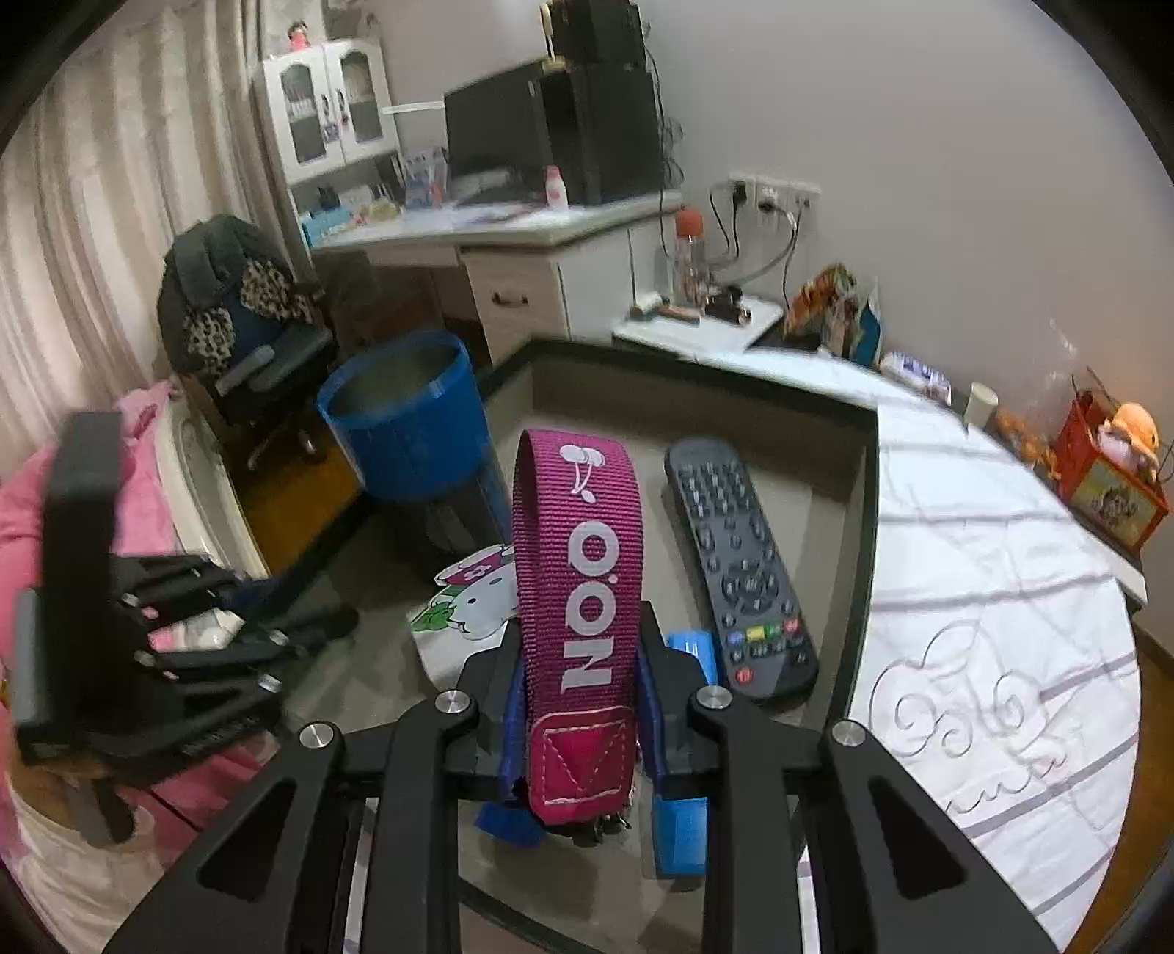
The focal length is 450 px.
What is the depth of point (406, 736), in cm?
6.7
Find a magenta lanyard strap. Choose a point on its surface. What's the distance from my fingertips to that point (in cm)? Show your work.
Where the fingertips would meet: at (582, 628), depth ≈ 12.9 cm
Magenta lanyard strap: at (577, 494), depth ≈ 9.5 cm
Forward = object depth − fingertip depth = 9.5 − 12.9 = -3.4 cm
Right of the fingertips ≈ -0.1 cm
Down from the fingertips ≈ -3.8 cm
Total distance = √(forward² + right² + down²) = √((-3.4)² + (-0.1)² + (-3.8)²) = 5.1 cm
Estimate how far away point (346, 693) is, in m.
0.178
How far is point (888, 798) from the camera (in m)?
0.048
